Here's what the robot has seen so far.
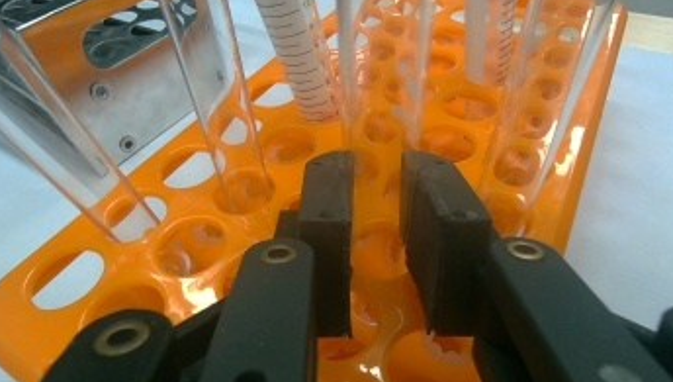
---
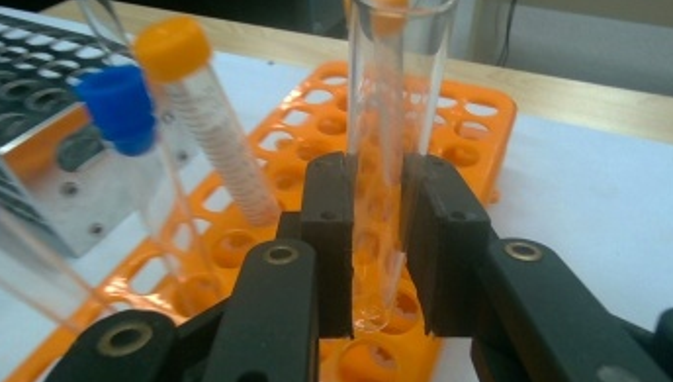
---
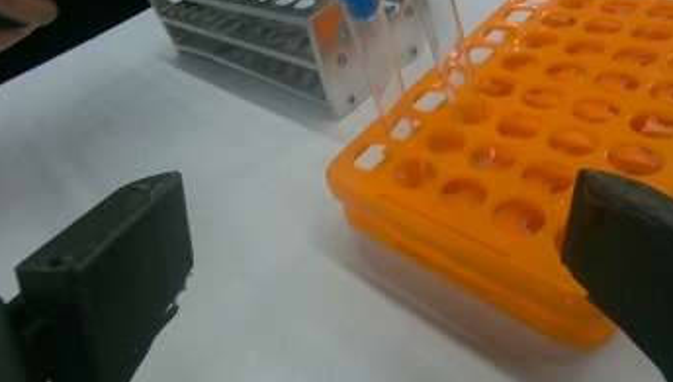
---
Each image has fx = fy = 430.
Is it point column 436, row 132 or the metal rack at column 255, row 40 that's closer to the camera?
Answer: point column 436, row 132
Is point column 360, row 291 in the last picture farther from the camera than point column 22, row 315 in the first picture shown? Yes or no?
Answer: yes
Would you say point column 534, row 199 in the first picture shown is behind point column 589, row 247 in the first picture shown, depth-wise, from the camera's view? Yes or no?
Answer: no
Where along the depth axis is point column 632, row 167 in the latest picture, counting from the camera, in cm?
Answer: 15.3 cm
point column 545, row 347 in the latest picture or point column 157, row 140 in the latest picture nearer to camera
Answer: point column 545, row 347 in the latest picture
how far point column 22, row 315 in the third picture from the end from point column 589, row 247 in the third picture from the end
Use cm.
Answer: 18.2 cm
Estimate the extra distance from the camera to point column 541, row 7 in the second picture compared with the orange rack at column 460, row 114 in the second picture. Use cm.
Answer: 106.3 cm
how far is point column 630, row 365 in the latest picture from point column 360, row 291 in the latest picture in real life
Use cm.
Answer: 10.8 cm
